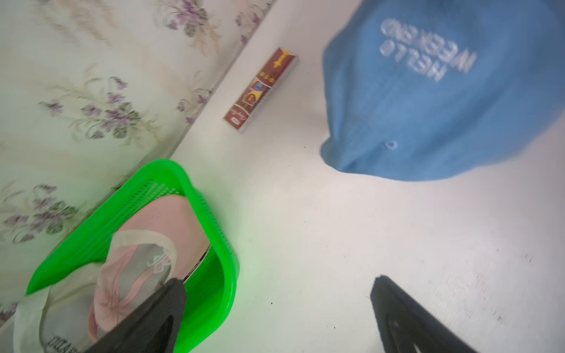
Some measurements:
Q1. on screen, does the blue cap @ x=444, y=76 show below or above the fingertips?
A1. above

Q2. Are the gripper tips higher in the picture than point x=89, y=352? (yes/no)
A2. yes

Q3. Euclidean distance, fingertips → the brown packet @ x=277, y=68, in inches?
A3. approximately 15.9 in

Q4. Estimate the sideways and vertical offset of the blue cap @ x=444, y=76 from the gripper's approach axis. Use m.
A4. right: 0.078 m, up: 0.084 m

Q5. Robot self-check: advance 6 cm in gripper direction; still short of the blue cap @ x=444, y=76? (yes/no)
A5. no

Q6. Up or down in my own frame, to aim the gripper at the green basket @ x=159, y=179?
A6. down

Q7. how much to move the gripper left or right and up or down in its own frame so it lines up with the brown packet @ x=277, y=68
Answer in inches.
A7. left: 0.1 in, up: 3.4 in

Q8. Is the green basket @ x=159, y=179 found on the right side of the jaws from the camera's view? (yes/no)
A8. no

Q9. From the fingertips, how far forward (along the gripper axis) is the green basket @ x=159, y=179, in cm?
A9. approximately 25.6 cm

